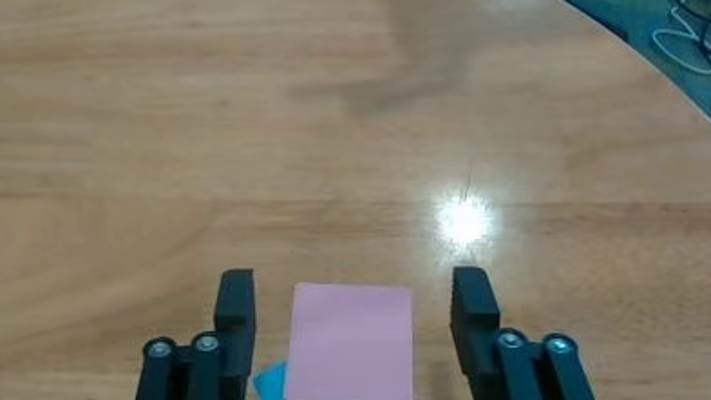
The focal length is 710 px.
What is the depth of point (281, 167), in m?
0.32
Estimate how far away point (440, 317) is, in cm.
26.6
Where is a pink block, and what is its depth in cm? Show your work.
Location: (350, 348)
Edges: (288, 353), (413, 353)
Size in the image = 413 - 288 = 125 px
Real size ≈ 2.7 cm
Depth = focal length * real size / size in the image = 710 * 2.7 / 125 = 15.3 cm
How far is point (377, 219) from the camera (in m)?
0.30
